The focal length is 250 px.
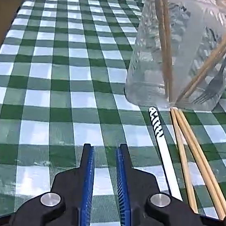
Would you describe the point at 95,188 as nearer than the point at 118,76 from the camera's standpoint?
Yes

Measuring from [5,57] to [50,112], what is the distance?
0.460 ft

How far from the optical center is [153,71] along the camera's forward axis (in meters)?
0.301

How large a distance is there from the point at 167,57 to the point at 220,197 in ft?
0.557

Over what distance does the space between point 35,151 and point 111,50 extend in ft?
0.829

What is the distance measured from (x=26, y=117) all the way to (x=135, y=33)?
1.083 feet

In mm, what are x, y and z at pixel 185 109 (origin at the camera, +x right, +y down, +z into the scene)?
(101, -3, 343)

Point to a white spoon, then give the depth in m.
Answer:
(163, 149), 0.272 m

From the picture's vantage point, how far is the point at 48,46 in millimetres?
403

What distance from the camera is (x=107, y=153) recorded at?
0.848ft

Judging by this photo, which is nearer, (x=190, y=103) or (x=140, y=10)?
(x=190, y=103)

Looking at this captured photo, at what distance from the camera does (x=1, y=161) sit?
22.1cm

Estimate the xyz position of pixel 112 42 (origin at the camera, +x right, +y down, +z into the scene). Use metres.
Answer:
(-0.001, -0.132, 0.459)

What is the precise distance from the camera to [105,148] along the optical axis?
0.862 ft

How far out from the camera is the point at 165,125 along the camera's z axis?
30.9 centimetres

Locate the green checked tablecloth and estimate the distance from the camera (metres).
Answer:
[40,108], 0.288 metres

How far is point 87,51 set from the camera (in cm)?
41.3

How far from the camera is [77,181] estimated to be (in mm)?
94

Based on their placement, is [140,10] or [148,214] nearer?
[148,214]
